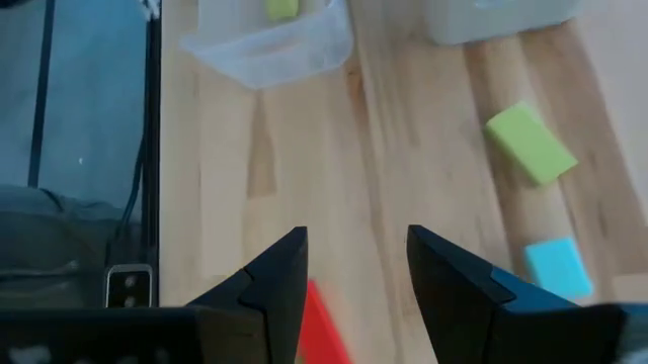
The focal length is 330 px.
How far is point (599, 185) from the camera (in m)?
0.239
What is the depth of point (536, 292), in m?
0.062
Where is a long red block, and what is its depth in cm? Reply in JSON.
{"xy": [322, 350], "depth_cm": 26.5}
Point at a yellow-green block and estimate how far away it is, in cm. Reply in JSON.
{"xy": [518, 130], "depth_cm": 24.7}
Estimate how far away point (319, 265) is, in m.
0.286
